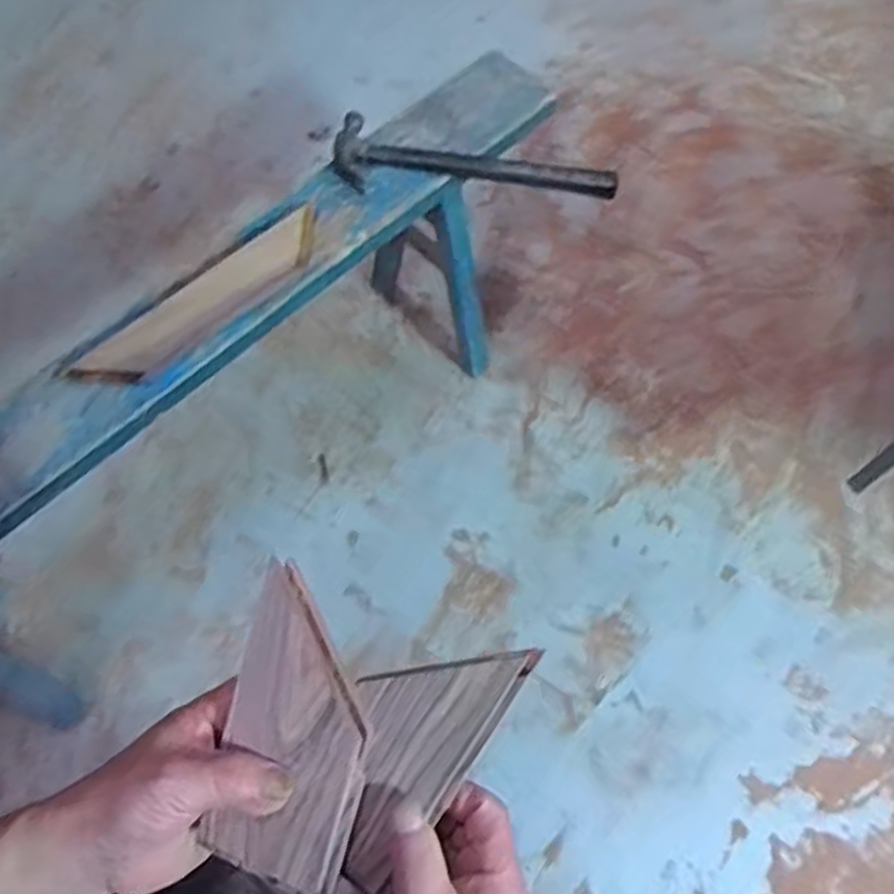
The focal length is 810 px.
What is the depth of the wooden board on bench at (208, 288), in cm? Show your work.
Endpoints: (71, 378), (313, 209)
Physical size ≈ 39.4 cm
Apparent size = √((313 - 71)² + (378 - 209)²) = 295 px
Distance from the camera = focal length · physical size / apparent size = 810 · 39.4 / 295 = 108.2 cm
